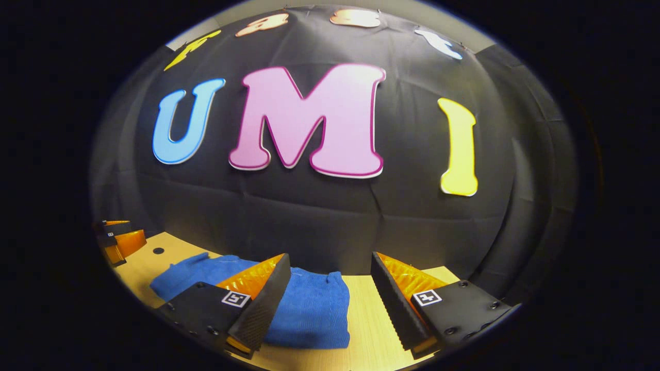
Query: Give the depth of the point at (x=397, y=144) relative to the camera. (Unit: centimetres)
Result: 31.6 centimetres
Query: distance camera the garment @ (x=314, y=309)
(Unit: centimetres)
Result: 24.5 centimetres
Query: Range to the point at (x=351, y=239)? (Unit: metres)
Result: 0.362 metres
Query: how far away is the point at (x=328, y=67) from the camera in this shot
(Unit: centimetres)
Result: 28.6 centimetres
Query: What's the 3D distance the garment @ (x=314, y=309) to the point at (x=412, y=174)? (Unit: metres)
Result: 0.384 metres
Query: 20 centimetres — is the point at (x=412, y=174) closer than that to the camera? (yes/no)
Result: No
